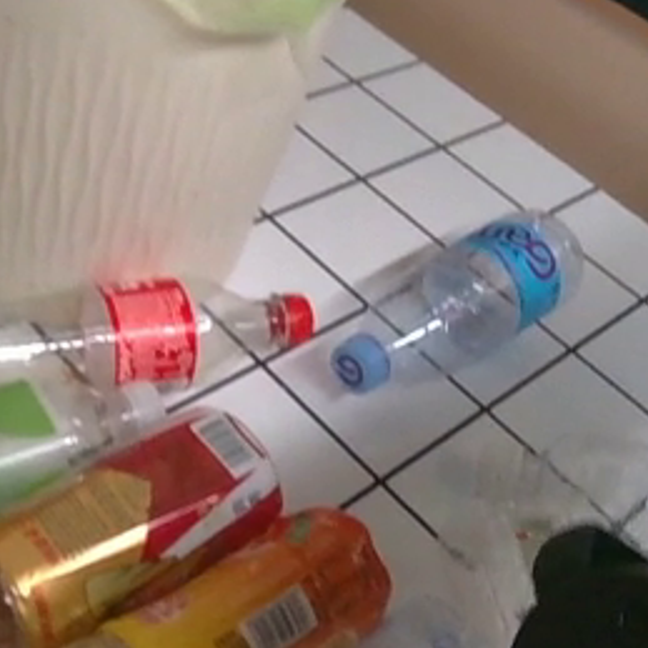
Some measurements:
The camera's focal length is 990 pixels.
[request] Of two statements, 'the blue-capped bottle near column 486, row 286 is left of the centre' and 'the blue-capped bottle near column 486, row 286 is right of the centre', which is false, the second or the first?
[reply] the first
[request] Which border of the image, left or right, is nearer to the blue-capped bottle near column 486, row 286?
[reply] right
